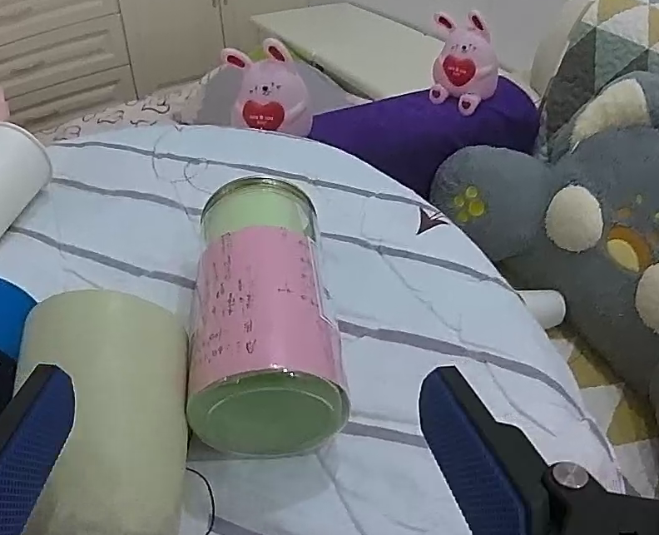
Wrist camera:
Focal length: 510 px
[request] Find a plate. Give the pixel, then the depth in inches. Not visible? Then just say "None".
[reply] None
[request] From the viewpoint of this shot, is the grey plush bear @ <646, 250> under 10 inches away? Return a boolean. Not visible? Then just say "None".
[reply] False.
